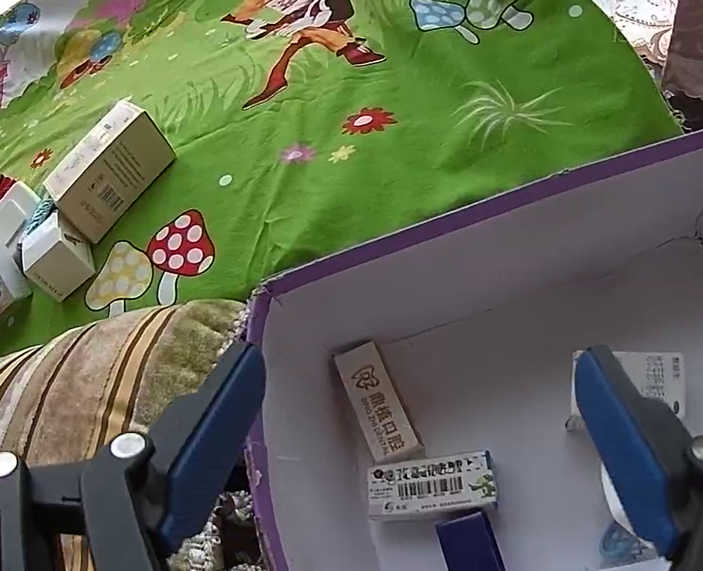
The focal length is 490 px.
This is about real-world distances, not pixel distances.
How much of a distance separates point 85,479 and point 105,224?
1.028 ft

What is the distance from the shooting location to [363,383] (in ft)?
1.031

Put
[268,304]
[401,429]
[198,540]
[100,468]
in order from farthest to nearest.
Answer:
[401,429] → [268,304] → [198,540] → [100,468]

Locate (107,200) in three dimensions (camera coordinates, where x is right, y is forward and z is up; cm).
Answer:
(-18.5, 33.1, 5.7)

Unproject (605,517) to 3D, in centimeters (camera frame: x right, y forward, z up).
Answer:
(14.2, 23.7, -14.4)

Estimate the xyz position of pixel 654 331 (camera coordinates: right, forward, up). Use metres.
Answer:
(0.199, 0.280, -0.037)

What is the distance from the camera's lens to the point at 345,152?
0.294m

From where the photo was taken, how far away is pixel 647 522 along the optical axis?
64 millimetres

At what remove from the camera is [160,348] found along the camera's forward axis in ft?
0.720

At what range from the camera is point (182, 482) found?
0.250ft

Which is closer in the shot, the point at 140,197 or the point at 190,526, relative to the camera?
the point at 190,526

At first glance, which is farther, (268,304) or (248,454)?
(268,304)

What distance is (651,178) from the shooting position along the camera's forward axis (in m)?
0.235

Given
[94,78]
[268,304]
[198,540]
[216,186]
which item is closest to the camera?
[198,540]

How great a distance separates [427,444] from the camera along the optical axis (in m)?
0.294

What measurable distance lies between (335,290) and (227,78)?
250mm

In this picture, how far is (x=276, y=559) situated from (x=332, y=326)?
15.4 cm

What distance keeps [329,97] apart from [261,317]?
17.4cm

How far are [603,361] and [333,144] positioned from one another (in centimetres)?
24.6

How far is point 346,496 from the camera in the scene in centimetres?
27.8

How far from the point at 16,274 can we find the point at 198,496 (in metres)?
0.356

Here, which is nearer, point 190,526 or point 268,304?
point 190,526

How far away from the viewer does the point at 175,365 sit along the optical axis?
0.215 meters
